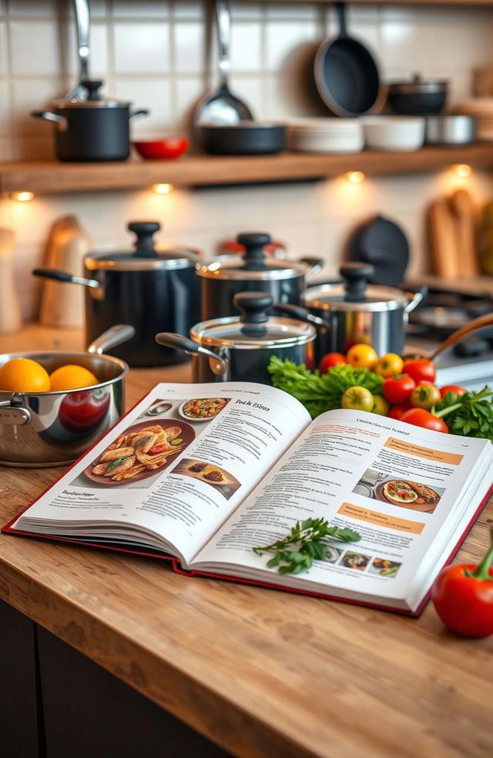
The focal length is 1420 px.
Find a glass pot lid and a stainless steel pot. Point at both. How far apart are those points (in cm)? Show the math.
Glass pot lid: pixel (252, 326), depth ≈ 212.6 cm
Stainless steel pot: pixel (243, 343), depth ≈ 206.5 cm
Gap across the image ≈ 3.0 cm
Depth gap = 212.6 - 206.5 = 6.1 cm
Straight-line distance = √(gap across the image² + depth gap²) = √(3.0² + 6.1²) = 6.8 cm
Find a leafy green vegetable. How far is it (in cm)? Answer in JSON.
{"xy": [321, 384], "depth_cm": 205.8}
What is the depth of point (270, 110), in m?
3.15
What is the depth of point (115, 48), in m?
2.88
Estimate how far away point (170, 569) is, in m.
1.73
